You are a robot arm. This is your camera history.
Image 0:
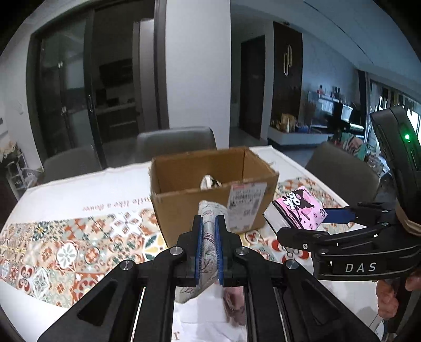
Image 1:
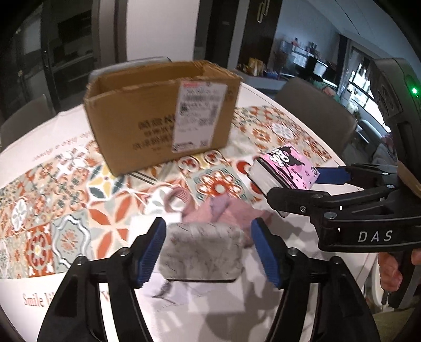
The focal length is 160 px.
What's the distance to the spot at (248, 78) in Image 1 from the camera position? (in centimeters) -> 197.9
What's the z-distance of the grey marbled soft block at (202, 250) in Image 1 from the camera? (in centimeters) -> 17.0
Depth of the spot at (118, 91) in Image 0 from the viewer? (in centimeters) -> 268.0
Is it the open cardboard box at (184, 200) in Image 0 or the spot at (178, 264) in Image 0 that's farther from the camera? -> open cardboard box at (184, 200) in Image 0
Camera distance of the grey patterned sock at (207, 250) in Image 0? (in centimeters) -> 10.1
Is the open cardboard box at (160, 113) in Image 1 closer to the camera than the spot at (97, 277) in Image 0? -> Yes.
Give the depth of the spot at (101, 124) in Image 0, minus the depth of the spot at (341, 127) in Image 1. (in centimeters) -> 228.7
